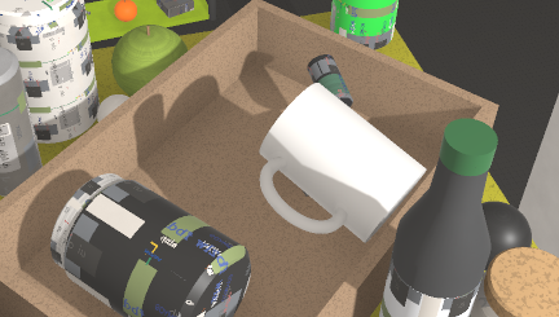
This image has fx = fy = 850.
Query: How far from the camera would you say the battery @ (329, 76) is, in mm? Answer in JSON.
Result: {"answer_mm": 750}
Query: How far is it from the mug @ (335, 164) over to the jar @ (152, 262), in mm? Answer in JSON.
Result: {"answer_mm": 156}
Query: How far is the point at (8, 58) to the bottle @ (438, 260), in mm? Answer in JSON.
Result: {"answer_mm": 371}
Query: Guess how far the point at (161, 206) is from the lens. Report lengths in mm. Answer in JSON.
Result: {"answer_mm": 624}
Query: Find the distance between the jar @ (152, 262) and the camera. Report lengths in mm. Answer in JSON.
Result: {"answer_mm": 590}
